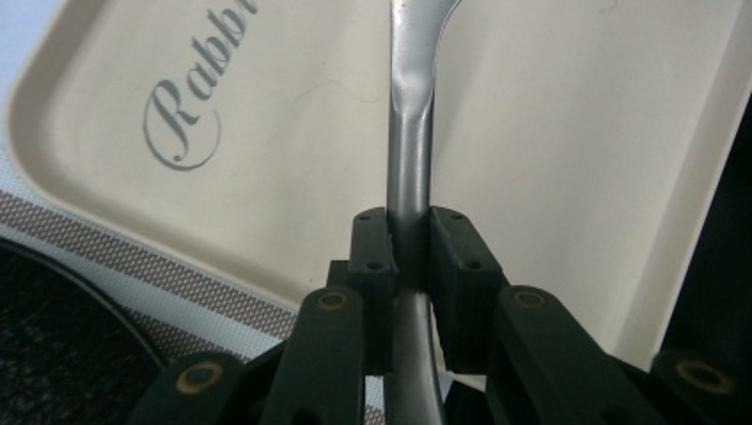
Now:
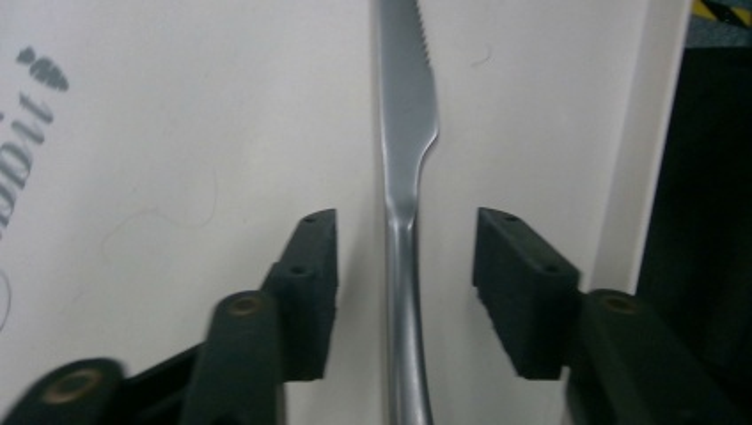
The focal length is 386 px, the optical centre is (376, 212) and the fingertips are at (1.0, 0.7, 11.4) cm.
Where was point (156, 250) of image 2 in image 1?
[336, 115]
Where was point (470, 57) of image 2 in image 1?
[599, 5]
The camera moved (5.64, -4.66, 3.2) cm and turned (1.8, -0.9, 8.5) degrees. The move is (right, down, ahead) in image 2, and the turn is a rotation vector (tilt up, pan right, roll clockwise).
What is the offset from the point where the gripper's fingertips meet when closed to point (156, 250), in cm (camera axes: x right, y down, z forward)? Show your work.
Match in image 1: (336, 115)
Lens distortion: small
With the camera's turn undone = (336, 115) rotated by (-1.8, 0.9, -8.5) degrees = (329, 134)
Shift in x = 329 − 156 = 173 px
Pixels from centre = 329 − 376 = -47 px
Depth = (focal length × move right − pixels from centre × move ahead) ÷ shift = (386 × 5.64 − (-47) × 3.2) ÷ 173 = (2177.04 − (-150.4)) ÷ 173 = 2327.44 ÷ 173 = 13.5 cm
Right of the camera = (x − centre x) × depth ÷ focal length = (156 − 376) × 13.5 ÷ 386 = -7.7 cm
Down from the camera = (y − centre y) × depth ÷ focal length = (250 − 212) × 13.5 ÷ 386 = 1.3 cm
Offset = (right, down, depth) − fingertips = (-7.7, 1.3, 13.5) − (1.0, 0.7, 11.4) = (-8.7, 0.6, 2.1) cm
Would closing now pinch that exact spot? no
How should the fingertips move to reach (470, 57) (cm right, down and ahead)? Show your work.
Match in image 1: (599, 5)
Lens distortion: small
With the camera's turn undone = (599, 5) rotated by (-1.8, 0.9, -8.5) degrees = (571, -12)
Shift in x = 571 − 470 = 101 px
Pixels from centre = 571 − 376 = 195 px
Depth = (focal length × move right − pixels from centre × move ahead) ÷ shift = (386 × 5.64 − 195 × 3.2) ÷ 101 = (2177.04 − 624) ÷ 101 = 1553.04 ÷ 101 = 15.4 cm
Right of the camera = (x − centre x) × depth ÷ focal length = (470 − 376) × 15.4 ÷ 386 = 3.8 cm
Down from the camera = (y − centre y) × depth ÷ focal length = (57 − 212) × 15.4 ÷ 386 = -6.2 cm
Offset = (right, down, depth) − fingertips = (3.8, -6.2, 15.4) − (1.0, 0.7, 11.4) = (2.8, -6.9, 4.0) cm
Would closing now pinch that exact spot? no
